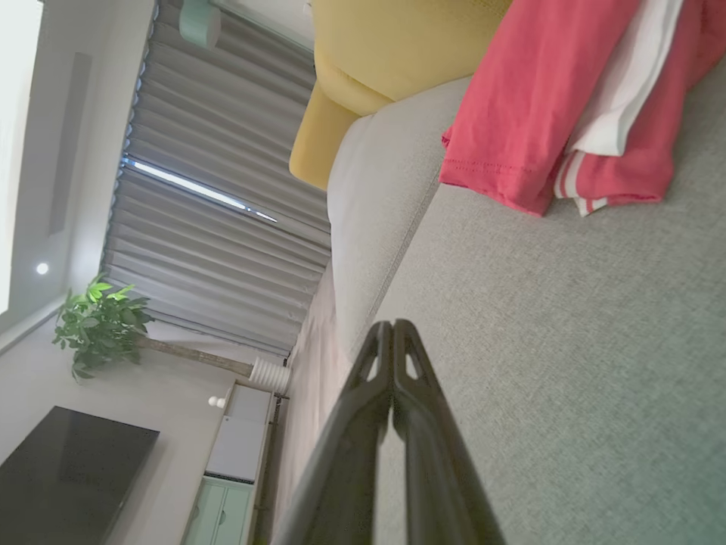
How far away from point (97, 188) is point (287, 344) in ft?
7.594

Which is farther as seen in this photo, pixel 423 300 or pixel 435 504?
pixel 423 300

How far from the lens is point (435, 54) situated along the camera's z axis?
0.666m

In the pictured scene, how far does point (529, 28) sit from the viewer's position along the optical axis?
21.0 cm

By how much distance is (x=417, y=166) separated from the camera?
612 mm

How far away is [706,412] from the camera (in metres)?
0.104

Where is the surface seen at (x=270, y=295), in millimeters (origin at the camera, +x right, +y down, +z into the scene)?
(-990, 252, 4063)

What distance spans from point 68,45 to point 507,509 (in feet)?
12.409

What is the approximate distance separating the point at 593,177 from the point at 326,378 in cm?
219.6

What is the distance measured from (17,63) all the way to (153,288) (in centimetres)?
213.0

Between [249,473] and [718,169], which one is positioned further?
[249,473]

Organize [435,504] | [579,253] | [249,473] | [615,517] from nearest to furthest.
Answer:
[435,504] → [615,517] → [579,253] → [249,473]

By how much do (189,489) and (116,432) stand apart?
0.649 m

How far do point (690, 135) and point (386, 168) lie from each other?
63.7 cm

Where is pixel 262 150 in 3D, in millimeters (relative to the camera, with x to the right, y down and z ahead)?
(-921, -1115, 3575)

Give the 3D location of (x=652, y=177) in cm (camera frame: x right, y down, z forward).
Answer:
(11.6, -3.8, 14.3)

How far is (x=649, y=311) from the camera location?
0.132 m

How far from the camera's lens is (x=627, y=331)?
0.137 m

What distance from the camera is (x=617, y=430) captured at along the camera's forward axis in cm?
12.7

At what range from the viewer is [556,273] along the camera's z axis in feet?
0.595

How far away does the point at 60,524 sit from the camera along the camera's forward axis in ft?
6.308

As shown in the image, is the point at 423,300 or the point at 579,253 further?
the point at 423,300

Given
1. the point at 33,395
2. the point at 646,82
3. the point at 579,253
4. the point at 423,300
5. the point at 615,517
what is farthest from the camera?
the point at 33,395
